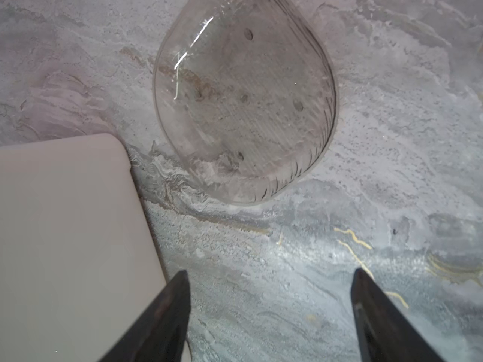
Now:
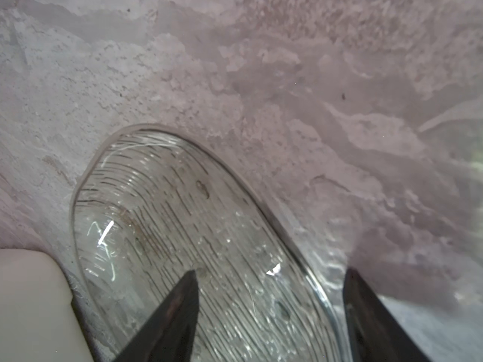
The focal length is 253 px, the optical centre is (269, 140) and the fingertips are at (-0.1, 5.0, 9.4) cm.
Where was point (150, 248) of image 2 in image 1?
[206, 94]
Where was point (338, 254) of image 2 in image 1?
[332, 52]
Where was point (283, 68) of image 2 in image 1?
out of view
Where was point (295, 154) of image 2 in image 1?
out of view
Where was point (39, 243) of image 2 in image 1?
[104, 128]
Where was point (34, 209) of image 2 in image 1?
[104, 98]
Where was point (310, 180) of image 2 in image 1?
[316, 8]
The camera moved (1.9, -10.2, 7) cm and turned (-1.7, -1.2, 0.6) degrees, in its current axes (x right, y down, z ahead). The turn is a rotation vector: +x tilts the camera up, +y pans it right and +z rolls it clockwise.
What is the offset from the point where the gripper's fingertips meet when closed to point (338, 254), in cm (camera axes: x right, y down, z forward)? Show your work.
Match in image 1: (332, 52)
Lens distortion: small, but non-square pixels can throw off triangulation
Depth by eye ≈ 9.7 cm
Right of the camera ≈ 2.7 cm
Down from the camera ≈ 4.1 cm
From the fingertips = (right, down, depth) − fingertips = (2.7, 4.1, 9.7) − (-0.1, 5.0, 9.4) = (2.8, -0.9, 0.3) cm
Between the fingers? maybe
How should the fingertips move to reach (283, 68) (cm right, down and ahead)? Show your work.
Match in image 1: out of view, so can't triangulate
Depth by eye ≈ 9.1 cm
Right of the camera ≈ 0.5 cm
Down from the camera ≈ -2.4 cm
From the fingertips = (right, down, depth) − fingertips = (0.5, -2.4, 9.1) − (-0.1, 5.0, 9.4) = (0.6, -7.4, -0.3) cm
Between the fingers? no
